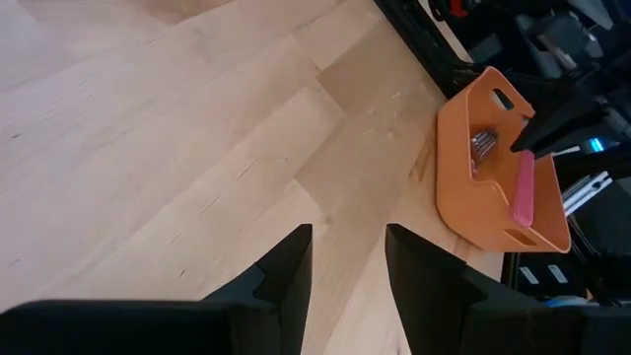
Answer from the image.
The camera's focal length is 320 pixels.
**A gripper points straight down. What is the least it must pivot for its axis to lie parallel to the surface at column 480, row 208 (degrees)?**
10

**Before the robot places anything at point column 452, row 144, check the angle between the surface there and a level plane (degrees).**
82

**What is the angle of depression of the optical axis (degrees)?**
49

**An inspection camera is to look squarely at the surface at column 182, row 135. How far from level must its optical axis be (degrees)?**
90

